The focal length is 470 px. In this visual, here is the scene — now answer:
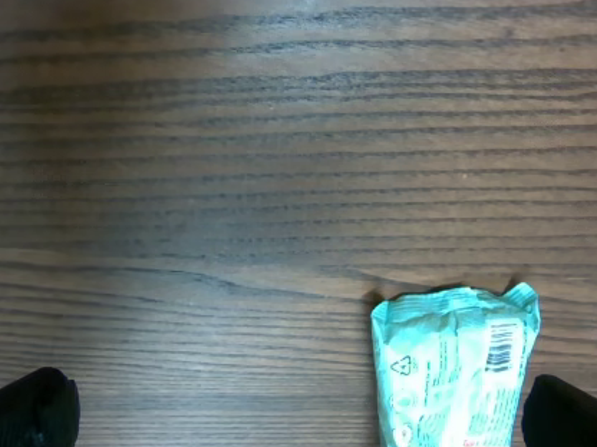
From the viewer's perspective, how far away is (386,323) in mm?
199

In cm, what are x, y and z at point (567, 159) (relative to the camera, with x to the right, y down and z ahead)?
(11.3, -2.7, 19.6)

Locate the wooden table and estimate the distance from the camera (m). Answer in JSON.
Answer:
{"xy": [263, 143], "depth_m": 0.172}

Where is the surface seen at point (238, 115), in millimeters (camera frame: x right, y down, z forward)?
(-21, -38, 166)

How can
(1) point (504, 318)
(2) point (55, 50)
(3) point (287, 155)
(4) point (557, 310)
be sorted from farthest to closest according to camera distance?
(4) point (557, 310) > (1) point (504, 318) > (3) point (287, 155) > (2) point (55, 50)

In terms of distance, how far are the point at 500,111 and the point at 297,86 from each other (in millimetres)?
80

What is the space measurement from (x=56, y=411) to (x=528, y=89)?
18.6cm

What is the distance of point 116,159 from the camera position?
16.5 centimetres

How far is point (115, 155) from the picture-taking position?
164 mm

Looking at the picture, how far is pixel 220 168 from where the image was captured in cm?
17.3

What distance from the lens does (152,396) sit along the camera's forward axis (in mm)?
213

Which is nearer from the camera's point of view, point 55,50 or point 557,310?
point 55,50

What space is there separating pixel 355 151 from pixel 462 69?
0.160ft

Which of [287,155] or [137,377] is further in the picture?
[137,377]

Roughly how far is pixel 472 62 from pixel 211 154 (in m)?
0.101

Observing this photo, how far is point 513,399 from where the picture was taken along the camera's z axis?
0.712 ft

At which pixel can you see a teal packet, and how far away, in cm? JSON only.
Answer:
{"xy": [452, 388], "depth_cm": 20.8}

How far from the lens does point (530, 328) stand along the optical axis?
0.207 metres

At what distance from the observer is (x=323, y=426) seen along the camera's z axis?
9.43 inches
